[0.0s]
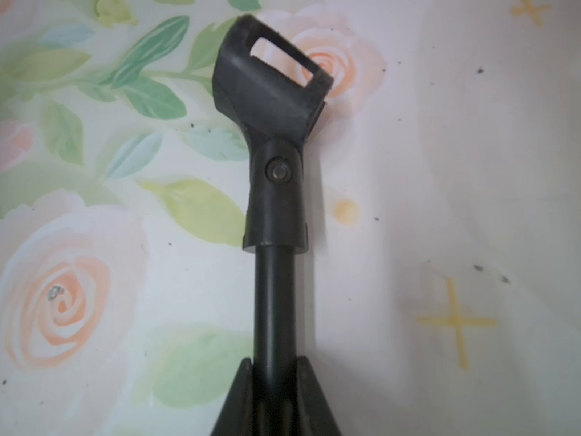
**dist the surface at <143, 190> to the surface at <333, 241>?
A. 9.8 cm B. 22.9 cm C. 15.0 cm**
A

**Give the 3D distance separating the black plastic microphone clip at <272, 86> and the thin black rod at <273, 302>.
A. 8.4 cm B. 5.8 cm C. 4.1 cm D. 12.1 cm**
A

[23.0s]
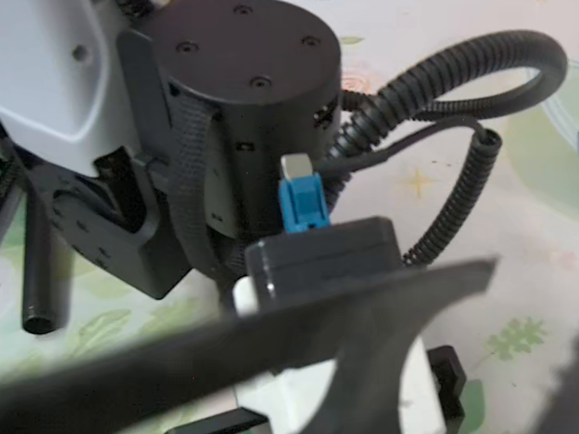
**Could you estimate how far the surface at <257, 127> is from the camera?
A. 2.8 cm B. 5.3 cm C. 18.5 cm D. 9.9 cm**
C

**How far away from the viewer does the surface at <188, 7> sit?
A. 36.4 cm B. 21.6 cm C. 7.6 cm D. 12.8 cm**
B

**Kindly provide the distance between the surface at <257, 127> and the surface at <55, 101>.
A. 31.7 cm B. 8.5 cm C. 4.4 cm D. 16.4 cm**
B

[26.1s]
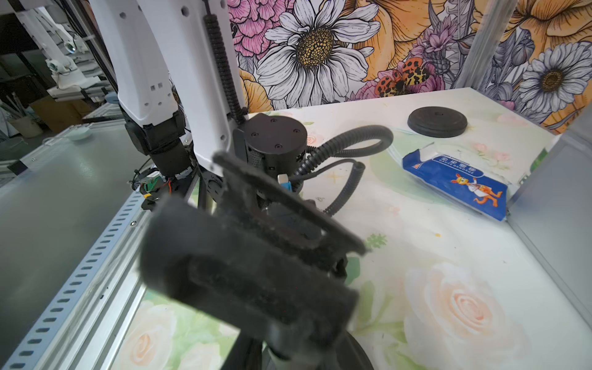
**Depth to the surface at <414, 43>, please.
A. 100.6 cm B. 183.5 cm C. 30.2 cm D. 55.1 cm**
D

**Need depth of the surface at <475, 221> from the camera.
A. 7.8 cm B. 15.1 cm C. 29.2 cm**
C

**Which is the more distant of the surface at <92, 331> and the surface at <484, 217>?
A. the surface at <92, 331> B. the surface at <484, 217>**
B

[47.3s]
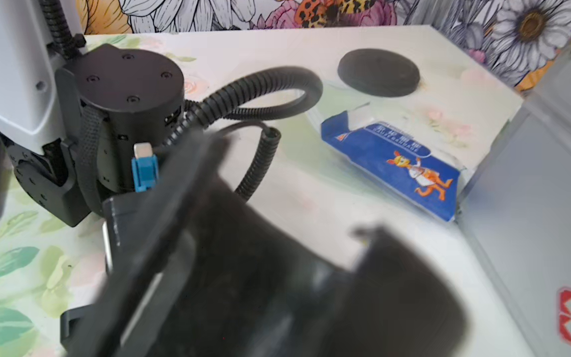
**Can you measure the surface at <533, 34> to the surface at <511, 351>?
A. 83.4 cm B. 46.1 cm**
B

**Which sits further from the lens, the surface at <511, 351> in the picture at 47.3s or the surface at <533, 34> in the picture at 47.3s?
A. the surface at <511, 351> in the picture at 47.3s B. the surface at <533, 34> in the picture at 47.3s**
B

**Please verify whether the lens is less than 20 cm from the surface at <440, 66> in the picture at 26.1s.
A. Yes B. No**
B

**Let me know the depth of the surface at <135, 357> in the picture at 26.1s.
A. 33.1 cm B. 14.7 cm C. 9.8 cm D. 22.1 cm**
D

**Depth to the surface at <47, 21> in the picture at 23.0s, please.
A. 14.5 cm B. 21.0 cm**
B

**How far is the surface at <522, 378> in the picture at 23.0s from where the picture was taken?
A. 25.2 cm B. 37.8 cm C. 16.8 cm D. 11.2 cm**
A

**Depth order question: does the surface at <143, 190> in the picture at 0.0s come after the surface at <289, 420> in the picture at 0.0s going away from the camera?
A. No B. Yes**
B

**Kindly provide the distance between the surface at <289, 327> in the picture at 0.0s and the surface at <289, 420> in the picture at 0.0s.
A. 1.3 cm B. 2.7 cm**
B

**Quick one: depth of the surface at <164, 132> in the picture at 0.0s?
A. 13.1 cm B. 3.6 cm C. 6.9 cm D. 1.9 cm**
A

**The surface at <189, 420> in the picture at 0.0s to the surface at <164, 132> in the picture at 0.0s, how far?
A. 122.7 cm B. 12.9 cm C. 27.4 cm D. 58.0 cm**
B

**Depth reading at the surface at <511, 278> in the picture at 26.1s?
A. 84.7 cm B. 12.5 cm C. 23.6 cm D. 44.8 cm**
C

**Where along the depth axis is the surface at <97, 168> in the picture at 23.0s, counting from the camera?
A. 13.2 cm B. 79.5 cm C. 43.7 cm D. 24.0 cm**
D

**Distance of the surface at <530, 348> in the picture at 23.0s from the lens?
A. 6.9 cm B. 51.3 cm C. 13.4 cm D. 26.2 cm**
D

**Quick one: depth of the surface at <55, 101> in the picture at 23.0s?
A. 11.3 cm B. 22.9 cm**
B

